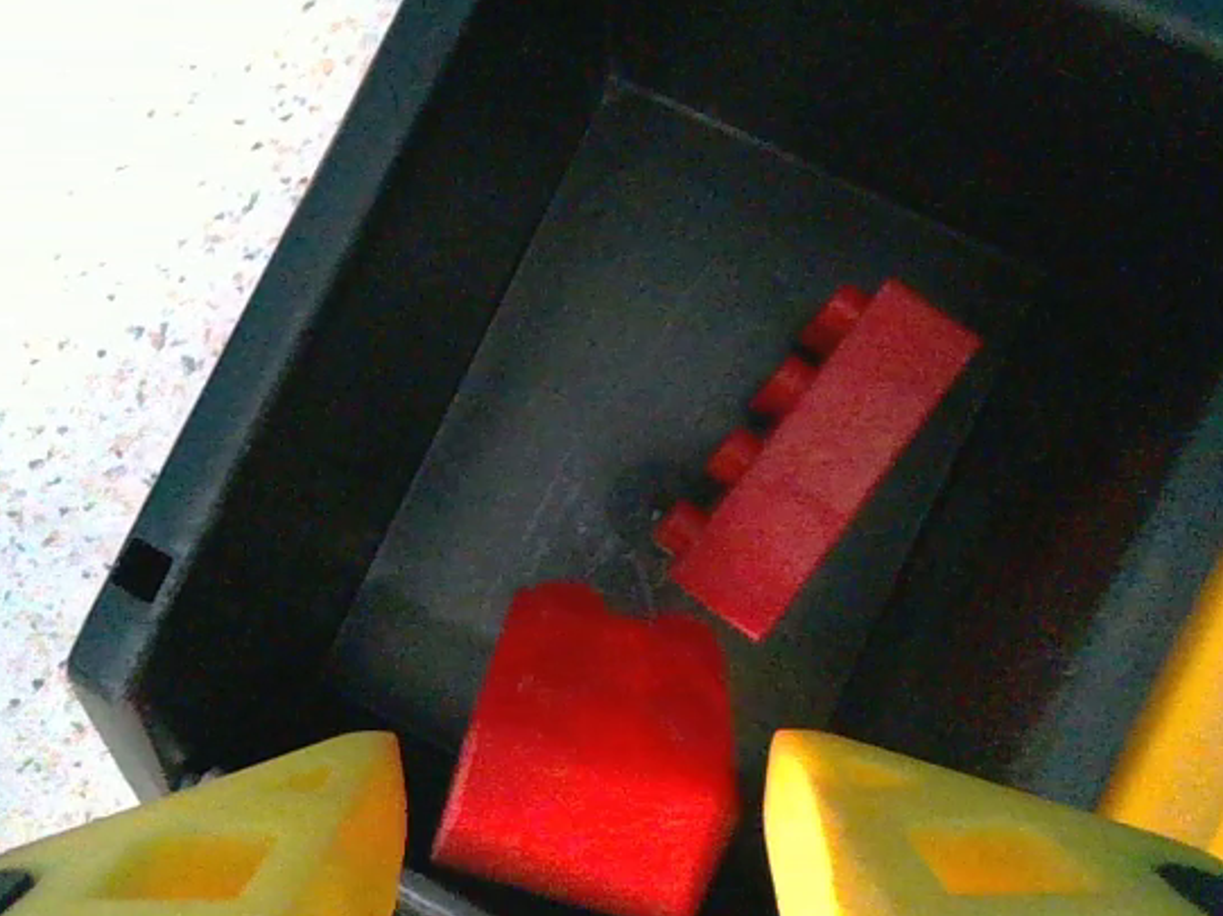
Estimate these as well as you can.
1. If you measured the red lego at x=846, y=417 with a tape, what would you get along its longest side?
About 6.3 cm.
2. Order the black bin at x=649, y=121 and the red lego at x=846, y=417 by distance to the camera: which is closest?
Going with the red lego.
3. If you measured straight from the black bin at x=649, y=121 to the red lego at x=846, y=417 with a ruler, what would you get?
Approximately 8.0 cm.
